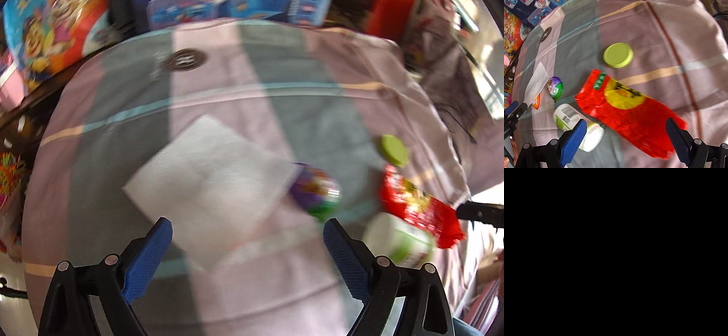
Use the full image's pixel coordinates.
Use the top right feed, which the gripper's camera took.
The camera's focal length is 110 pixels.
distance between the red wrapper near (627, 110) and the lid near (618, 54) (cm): 10.9
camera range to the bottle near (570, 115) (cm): 16.4
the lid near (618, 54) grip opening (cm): 5.9
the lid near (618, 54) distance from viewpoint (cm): 20.5
